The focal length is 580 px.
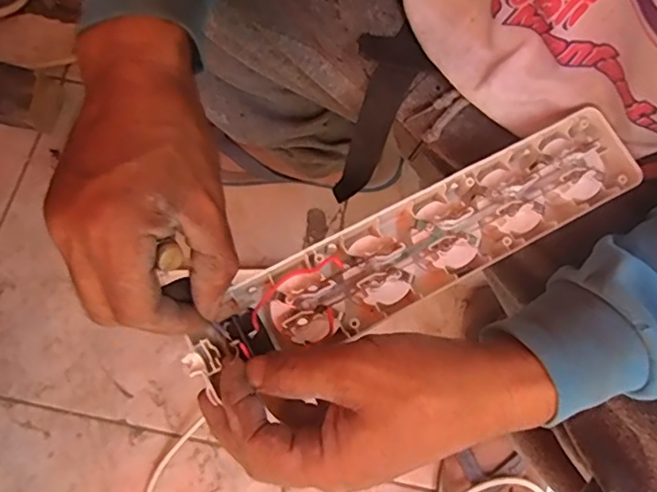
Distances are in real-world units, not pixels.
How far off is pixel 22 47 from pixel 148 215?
2.279ft

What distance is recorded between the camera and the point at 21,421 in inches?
24.82

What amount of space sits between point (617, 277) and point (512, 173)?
0.100 meters

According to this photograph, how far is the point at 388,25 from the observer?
1.280 ft

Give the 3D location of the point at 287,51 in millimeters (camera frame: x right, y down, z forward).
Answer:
(-30, -144, 427)

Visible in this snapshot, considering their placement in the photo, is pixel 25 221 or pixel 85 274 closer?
pixel 85 274

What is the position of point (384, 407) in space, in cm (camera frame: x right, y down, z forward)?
(2.4, 6.8, 24.6)

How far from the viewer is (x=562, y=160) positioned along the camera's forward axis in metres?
0.345

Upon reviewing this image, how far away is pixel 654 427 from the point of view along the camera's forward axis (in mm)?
280

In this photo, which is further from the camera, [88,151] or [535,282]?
[535,282]

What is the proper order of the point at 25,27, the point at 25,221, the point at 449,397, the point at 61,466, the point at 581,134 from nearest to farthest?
the point at 449,397 → the point at 581,134 → the point at 61,466 → the point at 25,221 → the point at 25,27

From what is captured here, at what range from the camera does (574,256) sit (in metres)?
0.358

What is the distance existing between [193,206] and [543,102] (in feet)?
0.753

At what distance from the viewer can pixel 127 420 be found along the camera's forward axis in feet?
2.086

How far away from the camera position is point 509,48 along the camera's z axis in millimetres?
356

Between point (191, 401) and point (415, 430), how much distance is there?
448 mm

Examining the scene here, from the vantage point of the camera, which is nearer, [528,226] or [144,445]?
[528,226]

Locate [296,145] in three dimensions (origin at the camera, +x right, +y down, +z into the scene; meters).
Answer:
(-0.033, -0.106, 0.608)

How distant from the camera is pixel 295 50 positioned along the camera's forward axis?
42.4 cm

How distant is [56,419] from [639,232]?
597mm

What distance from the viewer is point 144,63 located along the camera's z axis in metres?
0.259

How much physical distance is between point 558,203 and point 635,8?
0.115 metres

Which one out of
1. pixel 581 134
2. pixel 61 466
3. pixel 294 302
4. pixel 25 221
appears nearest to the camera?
pixel 294 302
